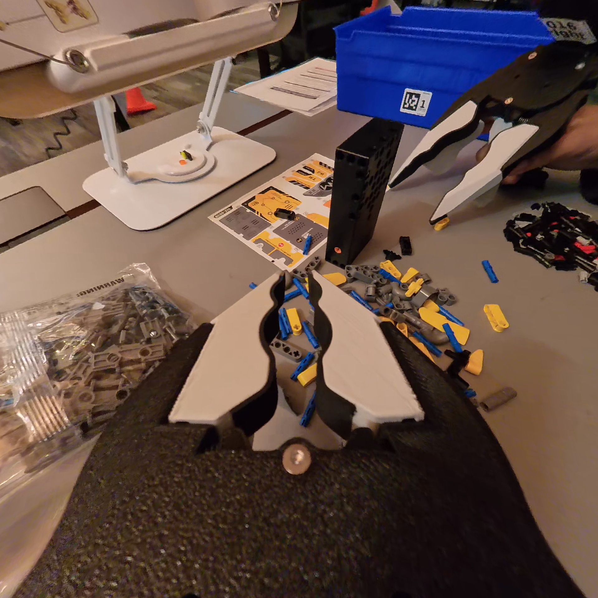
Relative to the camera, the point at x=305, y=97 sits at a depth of 49 centimetres.
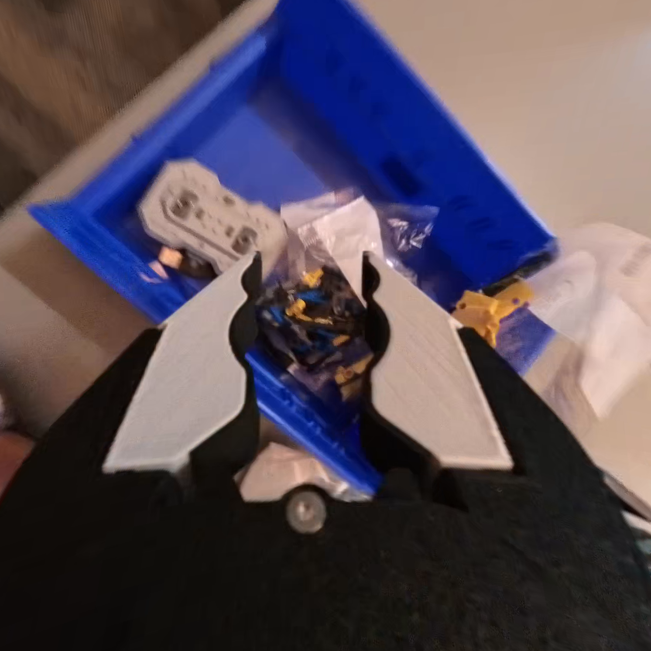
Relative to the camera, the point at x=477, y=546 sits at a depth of 5 centimetres.
